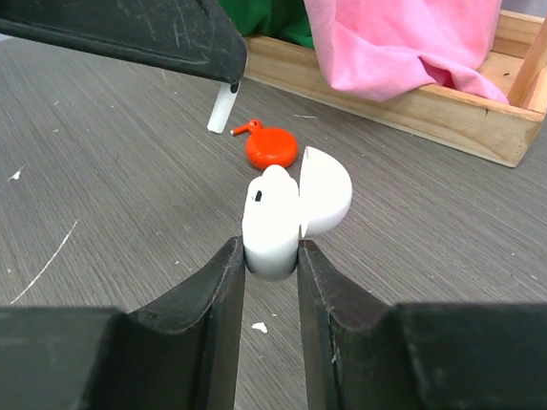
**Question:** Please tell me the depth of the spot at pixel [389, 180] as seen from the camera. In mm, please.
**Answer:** around 341 mm

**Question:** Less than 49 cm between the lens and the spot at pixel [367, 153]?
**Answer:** yes

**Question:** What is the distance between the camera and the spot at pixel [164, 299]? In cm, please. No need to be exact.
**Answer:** around 9 cm

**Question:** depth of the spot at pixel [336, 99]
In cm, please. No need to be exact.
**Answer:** around 41 cm

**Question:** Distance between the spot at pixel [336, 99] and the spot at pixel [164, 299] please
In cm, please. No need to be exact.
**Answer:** around 36 cm

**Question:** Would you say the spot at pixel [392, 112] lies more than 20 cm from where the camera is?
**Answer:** yes

